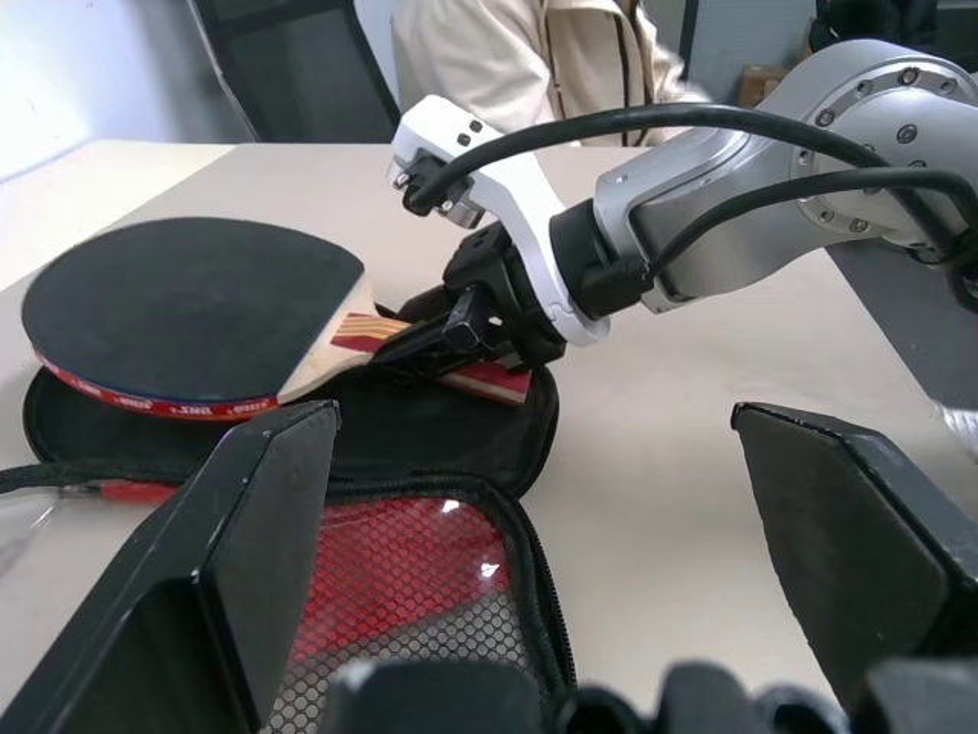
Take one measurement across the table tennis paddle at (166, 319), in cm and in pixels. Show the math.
Physical span ≈ 16.8 cm
Endpoints: (23, 319), (382, 319)
Span in the image = 382 - 23 = 359 px
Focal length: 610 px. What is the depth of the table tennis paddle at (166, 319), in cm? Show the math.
Distance from the camera = focal length · physical span / span in the image = 610 · 16.8 / 359 = 28.5 cm
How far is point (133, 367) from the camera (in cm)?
26.7
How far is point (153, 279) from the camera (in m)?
0.320
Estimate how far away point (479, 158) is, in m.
0.189
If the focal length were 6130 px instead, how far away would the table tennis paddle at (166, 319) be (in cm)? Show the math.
Distance from the camera = focal length · physical span / span in the image = 6130 · 16.8 / 359 = 286.9 cm
